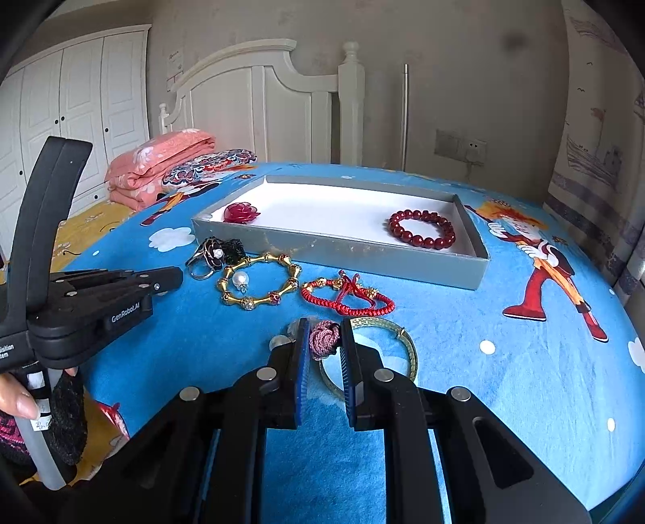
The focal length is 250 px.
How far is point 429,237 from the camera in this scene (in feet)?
0.775

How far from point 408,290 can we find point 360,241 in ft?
0.184

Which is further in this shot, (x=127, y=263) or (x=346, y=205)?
(x=346, y=205)

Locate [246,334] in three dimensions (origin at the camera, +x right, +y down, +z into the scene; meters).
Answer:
(-0.053, 0.046, 0.160)

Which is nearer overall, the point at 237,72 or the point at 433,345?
the point at 433,345

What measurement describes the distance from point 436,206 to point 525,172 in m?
0.613

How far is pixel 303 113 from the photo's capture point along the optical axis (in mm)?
840

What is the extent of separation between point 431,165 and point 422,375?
0.808m

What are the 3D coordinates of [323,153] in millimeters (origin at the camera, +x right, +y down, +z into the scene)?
(-5, -438, 897)

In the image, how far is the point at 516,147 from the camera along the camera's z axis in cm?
55.3

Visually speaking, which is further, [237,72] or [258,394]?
[237,72]

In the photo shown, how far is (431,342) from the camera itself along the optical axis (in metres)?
0.150

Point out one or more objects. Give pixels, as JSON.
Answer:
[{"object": "white panelled wardrobe", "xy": [77, 105]}]

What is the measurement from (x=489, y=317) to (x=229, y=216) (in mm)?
285

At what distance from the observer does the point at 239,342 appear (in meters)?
0.154

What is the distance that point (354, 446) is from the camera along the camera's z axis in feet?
0.324

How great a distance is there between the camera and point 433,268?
18.8cm

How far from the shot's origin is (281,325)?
0.549 feet
